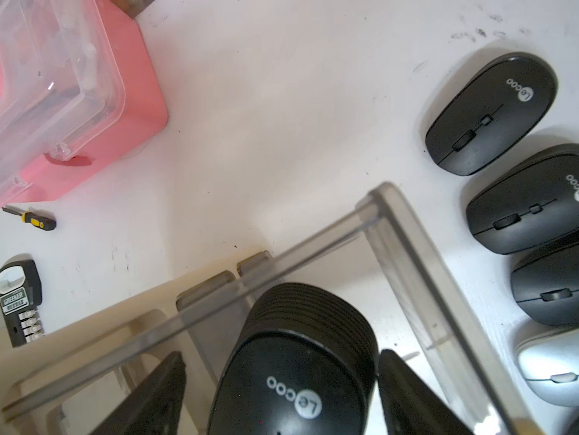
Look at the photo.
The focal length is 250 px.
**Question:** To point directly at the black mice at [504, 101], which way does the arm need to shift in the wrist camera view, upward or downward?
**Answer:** up

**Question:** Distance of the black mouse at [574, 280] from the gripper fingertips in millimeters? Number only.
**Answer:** 242

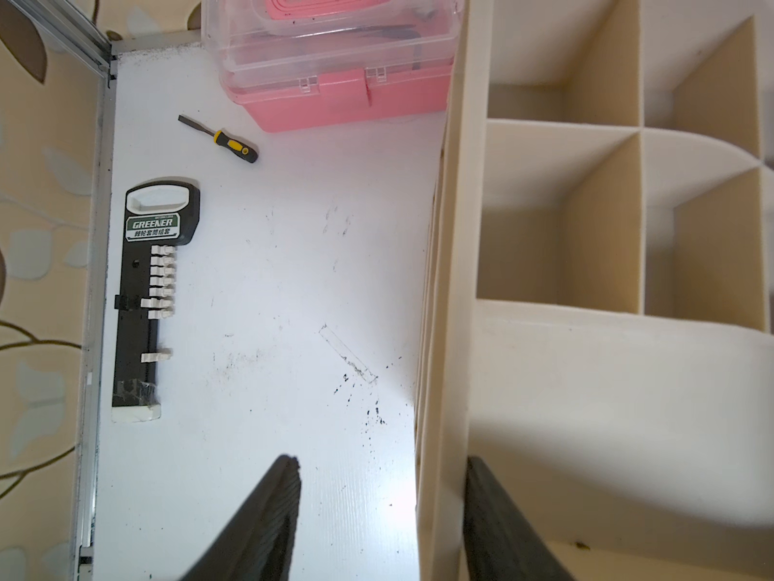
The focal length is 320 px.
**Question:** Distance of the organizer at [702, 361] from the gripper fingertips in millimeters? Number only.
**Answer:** 136

